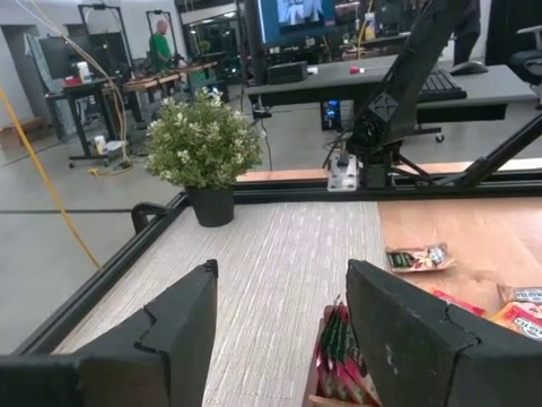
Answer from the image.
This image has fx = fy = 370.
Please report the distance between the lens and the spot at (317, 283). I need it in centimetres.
45.3cm

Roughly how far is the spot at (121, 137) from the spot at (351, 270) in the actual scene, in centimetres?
469.1cm

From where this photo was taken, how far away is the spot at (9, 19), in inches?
185.2in

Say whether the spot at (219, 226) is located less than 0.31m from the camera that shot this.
Nope

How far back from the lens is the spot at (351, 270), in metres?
0.103m

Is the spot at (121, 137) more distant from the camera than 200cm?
Yep

